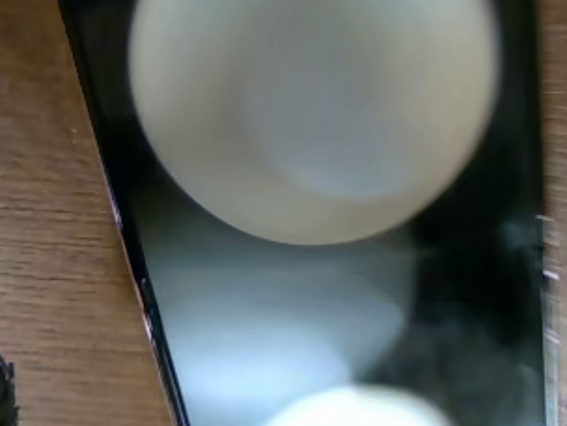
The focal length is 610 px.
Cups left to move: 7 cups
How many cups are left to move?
7 cups
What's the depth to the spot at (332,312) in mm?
About 112 mm
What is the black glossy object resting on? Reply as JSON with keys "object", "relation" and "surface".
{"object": "black glossy object", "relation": "on", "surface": "brown wood-grain surface"}
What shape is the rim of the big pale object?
The rim of the big pale object is round.
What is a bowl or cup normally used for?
Holding food or drink
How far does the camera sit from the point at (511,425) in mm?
About 120 mm
